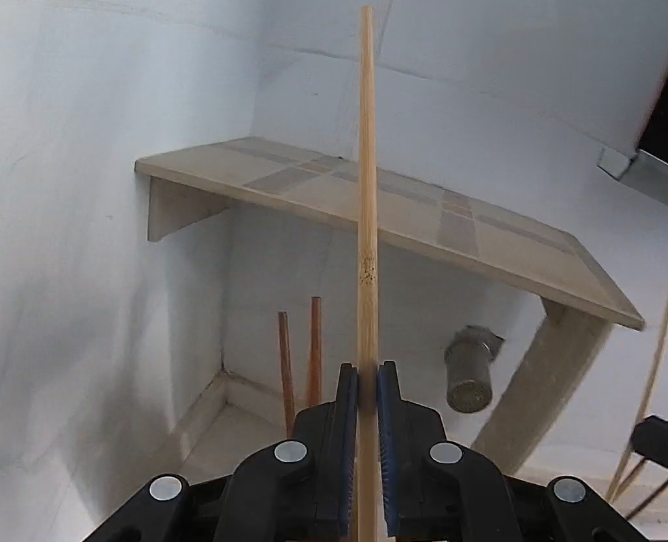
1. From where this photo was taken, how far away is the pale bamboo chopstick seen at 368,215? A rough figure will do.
14 centimeters.
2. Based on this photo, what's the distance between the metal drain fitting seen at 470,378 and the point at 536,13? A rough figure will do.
30 centimeters.
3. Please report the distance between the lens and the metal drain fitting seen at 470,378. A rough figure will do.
30 centimeters.
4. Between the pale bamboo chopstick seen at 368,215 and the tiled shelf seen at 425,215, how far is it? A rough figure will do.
10 centimeters.
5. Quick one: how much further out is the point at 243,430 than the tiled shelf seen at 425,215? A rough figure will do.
20 centimeters.
